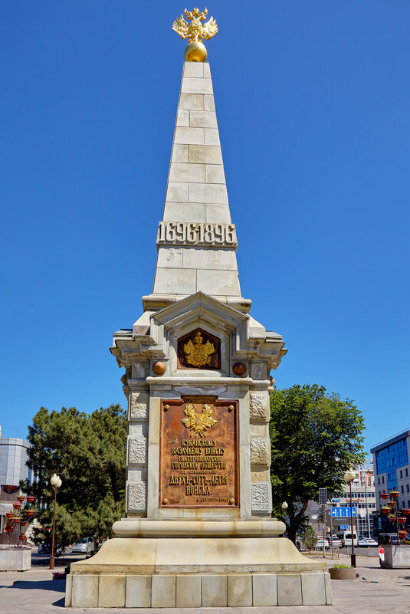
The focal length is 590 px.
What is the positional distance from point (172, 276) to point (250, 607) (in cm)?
653

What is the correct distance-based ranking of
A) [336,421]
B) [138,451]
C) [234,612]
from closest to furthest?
[234,612]
[138,451]
[336,421]

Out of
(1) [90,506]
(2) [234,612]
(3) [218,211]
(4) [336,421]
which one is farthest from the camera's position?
(4) [336,421]

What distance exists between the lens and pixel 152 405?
1123 cm

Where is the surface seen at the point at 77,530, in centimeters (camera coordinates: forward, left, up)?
(3309, 714, -1244)

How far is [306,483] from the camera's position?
39.4 m

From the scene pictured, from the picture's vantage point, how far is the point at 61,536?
3341 cm

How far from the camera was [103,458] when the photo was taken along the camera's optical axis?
117 ft

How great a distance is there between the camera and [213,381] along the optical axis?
11367 mm

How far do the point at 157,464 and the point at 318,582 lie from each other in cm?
344

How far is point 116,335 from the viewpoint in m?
11.8

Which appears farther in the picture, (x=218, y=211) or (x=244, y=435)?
(x=218, y=211)

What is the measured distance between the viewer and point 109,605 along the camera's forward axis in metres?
9.66

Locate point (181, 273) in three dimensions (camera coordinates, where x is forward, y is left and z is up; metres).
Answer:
(12.83, 0.51, 0.73)

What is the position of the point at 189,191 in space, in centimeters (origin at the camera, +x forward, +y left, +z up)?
(1352, 35, 264)

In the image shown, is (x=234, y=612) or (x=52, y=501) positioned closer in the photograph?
(x=234, y=612)

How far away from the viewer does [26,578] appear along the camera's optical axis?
2136 cm

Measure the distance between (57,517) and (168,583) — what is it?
2603cm

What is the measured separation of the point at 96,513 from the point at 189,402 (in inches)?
988

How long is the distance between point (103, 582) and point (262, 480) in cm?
330

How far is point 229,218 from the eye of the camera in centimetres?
1350

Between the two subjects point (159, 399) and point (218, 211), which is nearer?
point (159, 399)

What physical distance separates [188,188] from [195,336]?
12.3 ft
